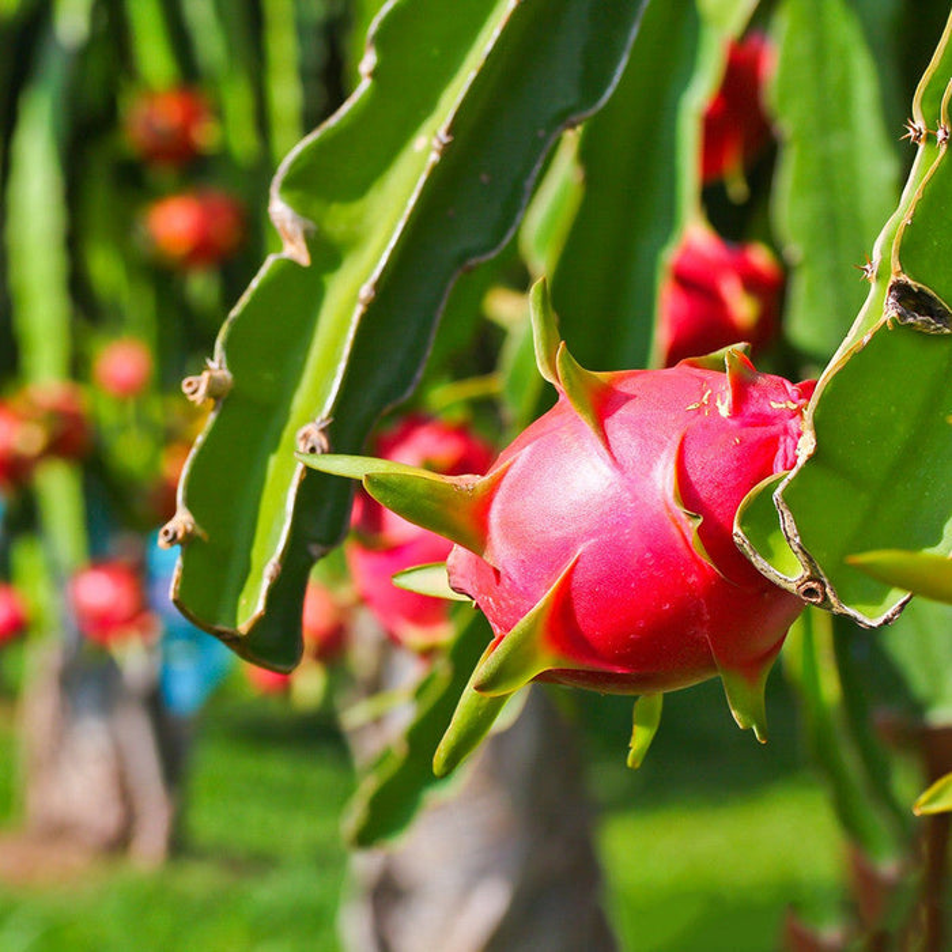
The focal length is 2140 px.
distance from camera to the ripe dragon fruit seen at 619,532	24.3 in
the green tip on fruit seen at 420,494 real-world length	2.3 in
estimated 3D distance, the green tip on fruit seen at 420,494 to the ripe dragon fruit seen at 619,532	2.4 in
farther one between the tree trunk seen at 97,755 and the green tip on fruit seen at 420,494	The tree trunk
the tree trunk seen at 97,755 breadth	11.0 in
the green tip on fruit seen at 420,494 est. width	0.6 in
